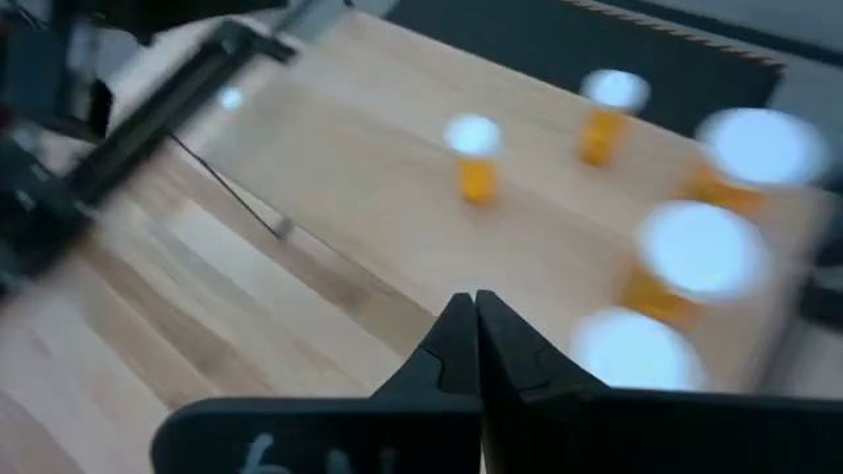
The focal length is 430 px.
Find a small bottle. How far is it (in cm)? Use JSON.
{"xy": [615, 90], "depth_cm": 24.2}
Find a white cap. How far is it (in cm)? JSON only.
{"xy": [765, 149], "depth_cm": 20.7}
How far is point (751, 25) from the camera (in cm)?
153.6
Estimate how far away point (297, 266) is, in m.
0.463
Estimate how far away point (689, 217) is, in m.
0.196
